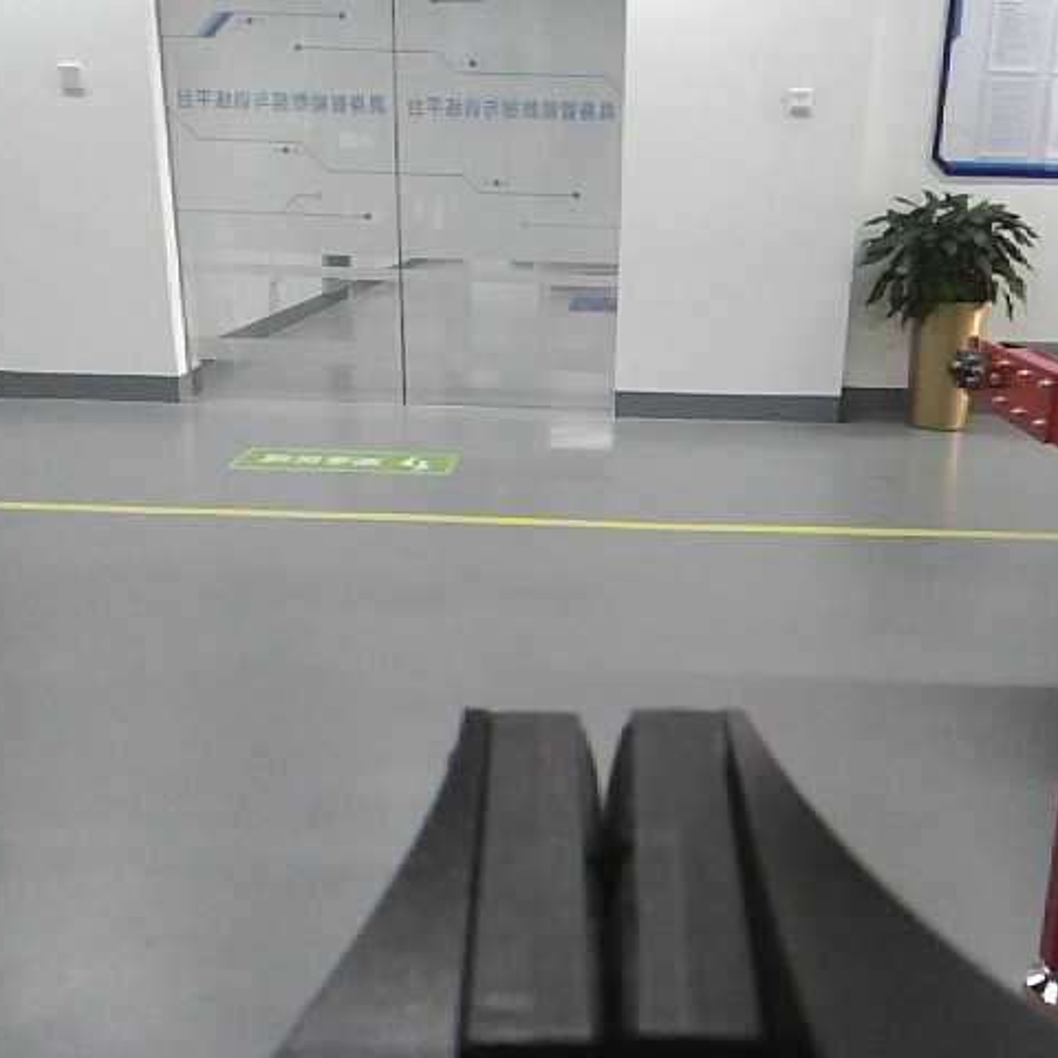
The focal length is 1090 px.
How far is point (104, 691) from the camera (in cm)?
211.5
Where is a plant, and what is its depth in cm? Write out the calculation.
Location: (948, 247)
Endpoints: (945, 300), (952, 194)
Apparent size = √((952 − 945)² + (300 − 194)²) = 106 px
True size ≈ 42.1 cm
Depth = focal length × true size / apparent size = 1090 × 42.1 / 106 = 432.9 cm
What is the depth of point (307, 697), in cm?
210.1
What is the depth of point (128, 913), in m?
1.496
